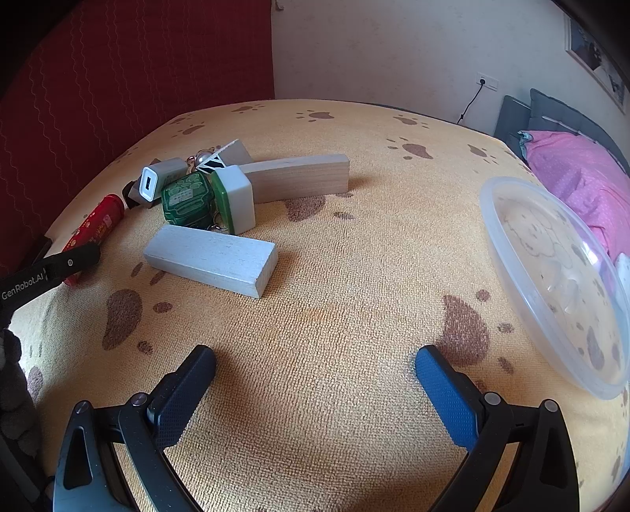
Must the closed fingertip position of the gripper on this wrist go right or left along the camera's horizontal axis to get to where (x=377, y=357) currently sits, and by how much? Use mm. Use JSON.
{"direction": "right", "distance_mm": 29}

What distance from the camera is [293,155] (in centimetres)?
22.9

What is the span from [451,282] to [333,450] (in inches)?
4.62

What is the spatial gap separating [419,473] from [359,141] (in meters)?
0.31

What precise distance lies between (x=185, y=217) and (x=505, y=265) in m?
0.20

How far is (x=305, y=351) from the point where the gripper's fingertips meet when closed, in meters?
0.02

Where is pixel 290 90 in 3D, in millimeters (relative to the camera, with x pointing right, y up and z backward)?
(-167, 1221, -1233)

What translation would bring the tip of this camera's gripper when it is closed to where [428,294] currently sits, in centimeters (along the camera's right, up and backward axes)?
(6.4, 2.7, -0.3)

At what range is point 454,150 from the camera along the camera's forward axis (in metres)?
0.27

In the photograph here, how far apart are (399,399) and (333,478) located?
47mm

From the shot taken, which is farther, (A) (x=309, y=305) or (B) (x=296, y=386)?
(A) (x=309, y=305)

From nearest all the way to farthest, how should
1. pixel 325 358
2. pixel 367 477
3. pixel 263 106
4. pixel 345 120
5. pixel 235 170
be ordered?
pixel 367 477, pixel 325 358, pixel 235 170, pixel 345 120, pixel 263 106

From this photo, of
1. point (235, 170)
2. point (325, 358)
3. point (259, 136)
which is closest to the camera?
point (325, 358)

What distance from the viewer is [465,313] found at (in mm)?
124

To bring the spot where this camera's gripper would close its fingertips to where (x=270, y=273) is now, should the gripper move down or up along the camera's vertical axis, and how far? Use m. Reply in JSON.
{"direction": "up", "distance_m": 0.039}

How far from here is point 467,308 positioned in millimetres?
126

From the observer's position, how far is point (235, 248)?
132mm

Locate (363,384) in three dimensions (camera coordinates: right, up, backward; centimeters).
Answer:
(2.2, -4.9, -10.3)

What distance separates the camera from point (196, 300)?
12.9 cm

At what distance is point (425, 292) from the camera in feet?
0.43

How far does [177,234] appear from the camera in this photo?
0.14 metres

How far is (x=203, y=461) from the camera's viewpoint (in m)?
0.08

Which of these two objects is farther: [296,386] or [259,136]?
[259,136]

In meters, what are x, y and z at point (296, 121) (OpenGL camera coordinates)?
(-0.029, 0.229, -0.301)

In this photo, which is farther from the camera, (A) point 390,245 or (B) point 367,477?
(A) point 390,245

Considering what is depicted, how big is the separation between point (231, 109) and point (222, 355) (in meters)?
0.47

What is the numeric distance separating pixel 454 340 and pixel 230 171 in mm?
168
